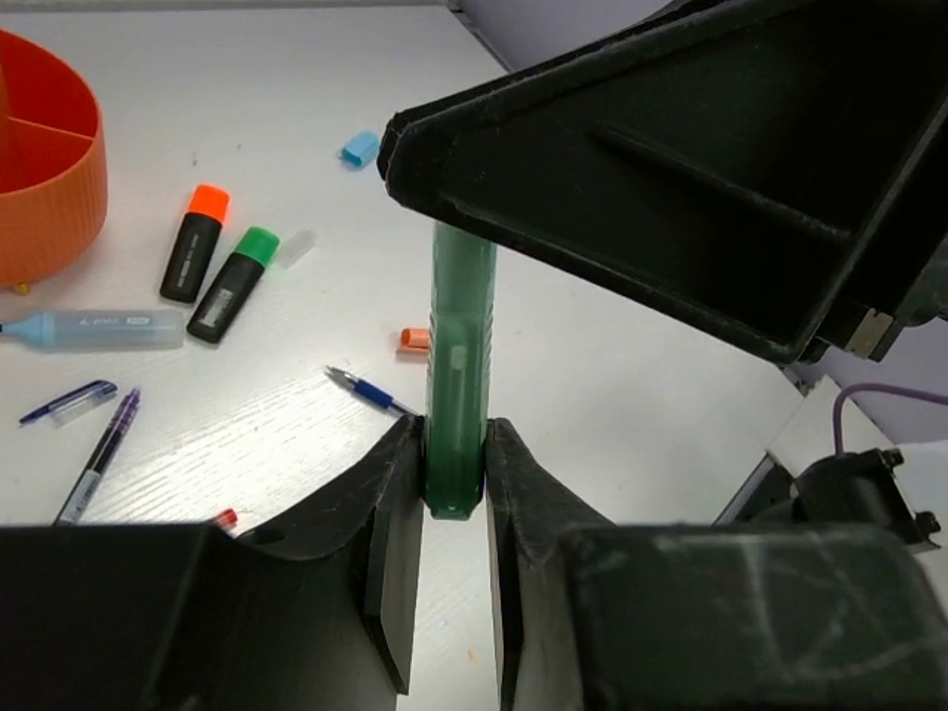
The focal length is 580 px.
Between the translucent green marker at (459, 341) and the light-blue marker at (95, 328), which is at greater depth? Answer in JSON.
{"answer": "light-blue marker"}
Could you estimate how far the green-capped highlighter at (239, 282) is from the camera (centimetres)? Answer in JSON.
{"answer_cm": 42.0}
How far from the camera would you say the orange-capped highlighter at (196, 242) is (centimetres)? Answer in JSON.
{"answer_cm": 42.3}
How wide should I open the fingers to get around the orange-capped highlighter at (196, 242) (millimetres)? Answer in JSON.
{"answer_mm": 26}
